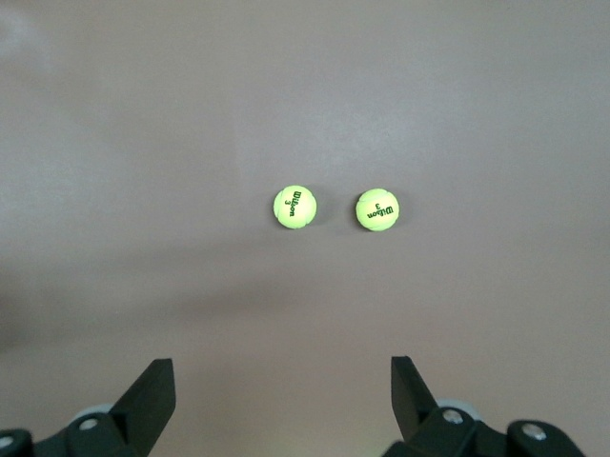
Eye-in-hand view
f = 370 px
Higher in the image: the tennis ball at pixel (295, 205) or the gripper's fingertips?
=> the tennis ball at pixel (295, 205)
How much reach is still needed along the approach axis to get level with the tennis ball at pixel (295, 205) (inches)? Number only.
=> 16.2
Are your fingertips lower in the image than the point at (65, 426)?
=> no
